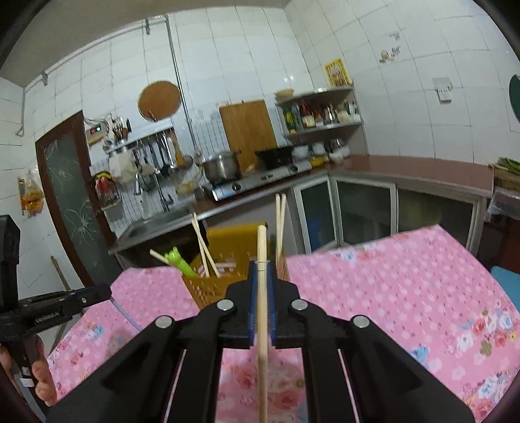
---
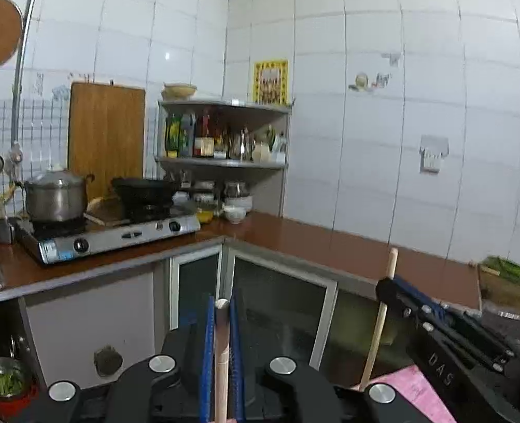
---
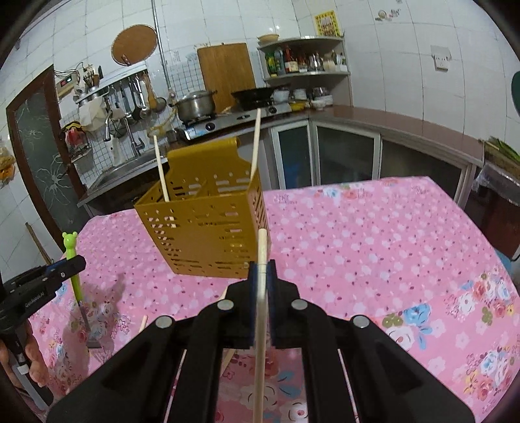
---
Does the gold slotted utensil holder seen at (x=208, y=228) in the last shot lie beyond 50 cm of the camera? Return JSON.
{"result": false}
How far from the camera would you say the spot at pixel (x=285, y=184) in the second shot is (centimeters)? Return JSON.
{"result_cm": 190.9}
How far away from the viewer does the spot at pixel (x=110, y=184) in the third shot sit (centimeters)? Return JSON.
{"result_cm": 82.5}
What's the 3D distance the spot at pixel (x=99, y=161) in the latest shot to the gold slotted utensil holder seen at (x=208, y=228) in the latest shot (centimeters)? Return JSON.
{"result_cm": 157.6}
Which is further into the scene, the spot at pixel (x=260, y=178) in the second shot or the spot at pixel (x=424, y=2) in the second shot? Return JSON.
{"result": "spot at pixel (x=260, y=178) in the second shot"}
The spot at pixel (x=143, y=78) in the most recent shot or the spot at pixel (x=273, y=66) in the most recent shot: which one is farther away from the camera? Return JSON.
{"result": "spot at pixel (x=273, y=66) in the most recent shot"}
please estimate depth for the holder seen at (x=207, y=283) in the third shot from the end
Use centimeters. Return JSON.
{"result_cm": 27.6}
